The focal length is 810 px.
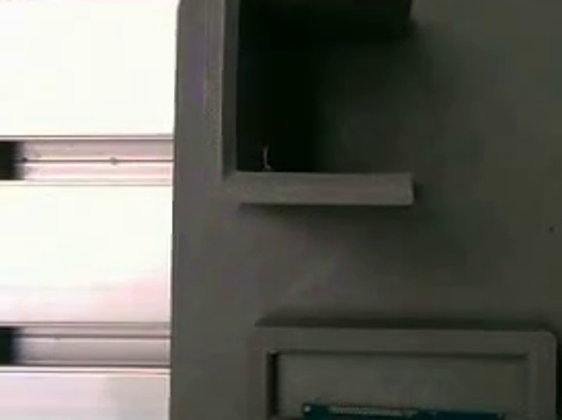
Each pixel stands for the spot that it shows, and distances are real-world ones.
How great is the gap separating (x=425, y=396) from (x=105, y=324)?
7.0 centimetres

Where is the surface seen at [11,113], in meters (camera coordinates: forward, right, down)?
(0.180, -0.058, -0.021)

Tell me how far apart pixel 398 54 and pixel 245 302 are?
5.9 cm

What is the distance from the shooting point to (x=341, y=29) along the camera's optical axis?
15.3 cm

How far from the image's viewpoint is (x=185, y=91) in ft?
0.560

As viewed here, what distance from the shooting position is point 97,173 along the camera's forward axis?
0.182 m

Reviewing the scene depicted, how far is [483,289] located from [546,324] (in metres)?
0.014

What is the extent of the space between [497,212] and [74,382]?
97 mm

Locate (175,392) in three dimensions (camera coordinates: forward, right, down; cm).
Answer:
(17.0, -2.1, 3.7)

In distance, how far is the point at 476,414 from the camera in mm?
154

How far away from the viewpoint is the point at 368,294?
16.5cm

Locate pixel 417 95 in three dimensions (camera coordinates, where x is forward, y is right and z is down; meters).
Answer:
(0.163, 0.028, -0.023)

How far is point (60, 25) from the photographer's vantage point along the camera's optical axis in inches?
7.03

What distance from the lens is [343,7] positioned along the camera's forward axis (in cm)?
13.7

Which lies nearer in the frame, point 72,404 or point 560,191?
point 560,191

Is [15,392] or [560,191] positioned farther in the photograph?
[15,392]

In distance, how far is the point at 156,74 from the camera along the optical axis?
17.6cm

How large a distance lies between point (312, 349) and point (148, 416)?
0.044m

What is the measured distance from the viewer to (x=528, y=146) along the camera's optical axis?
0.527ft

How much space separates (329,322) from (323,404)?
1.6 cm
